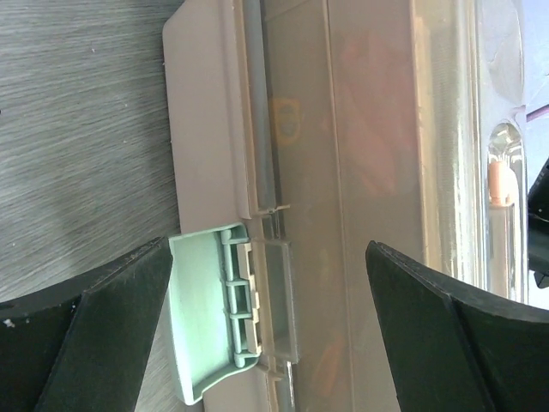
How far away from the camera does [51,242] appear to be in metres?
0.21

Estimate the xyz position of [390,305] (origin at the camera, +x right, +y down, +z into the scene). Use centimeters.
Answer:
(4.2, 3.5, 12.1)

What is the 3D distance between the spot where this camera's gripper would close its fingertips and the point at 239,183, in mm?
57

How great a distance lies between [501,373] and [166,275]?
0.12 metres

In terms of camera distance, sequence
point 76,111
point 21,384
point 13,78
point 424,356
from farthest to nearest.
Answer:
point 76,111, point 13,78, point 424,356, point 21,384

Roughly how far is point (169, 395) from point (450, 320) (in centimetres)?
26.2

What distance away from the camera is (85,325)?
81mm

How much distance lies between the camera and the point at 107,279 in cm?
9.5

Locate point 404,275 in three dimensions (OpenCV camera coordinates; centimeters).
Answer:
(4.2, 2.2, 10.8)

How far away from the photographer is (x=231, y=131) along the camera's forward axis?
0.638ft

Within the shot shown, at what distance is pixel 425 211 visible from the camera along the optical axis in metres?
0.15

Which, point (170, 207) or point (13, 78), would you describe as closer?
point (13, 78)

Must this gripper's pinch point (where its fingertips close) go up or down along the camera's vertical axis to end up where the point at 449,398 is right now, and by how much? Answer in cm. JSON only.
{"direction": "down", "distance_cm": 3.1}

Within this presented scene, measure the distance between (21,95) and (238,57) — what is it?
13.5 centimetres

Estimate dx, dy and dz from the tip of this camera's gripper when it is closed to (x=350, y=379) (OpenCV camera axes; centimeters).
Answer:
(4.5, 8.1, 4.1)

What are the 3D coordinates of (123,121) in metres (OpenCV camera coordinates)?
(-0.112, -0.063, 0.245)

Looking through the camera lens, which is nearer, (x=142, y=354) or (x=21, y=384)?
(x=21, y=384)

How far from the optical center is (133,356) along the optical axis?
0.357 feet

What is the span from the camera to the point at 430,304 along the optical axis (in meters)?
0.09

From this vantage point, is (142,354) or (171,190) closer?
(142,354)

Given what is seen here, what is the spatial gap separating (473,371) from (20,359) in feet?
0.30

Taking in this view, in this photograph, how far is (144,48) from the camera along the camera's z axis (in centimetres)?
25.7

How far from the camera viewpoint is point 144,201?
0.845 feet

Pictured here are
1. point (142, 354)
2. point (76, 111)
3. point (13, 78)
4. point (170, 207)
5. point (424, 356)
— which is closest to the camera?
point (424, 356)

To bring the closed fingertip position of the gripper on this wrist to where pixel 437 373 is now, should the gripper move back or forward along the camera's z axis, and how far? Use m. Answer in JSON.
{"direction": "back", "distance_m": 0.062}

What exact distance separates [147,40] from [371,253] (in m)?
0.23

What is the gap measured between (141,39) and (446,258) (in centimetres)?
25.7
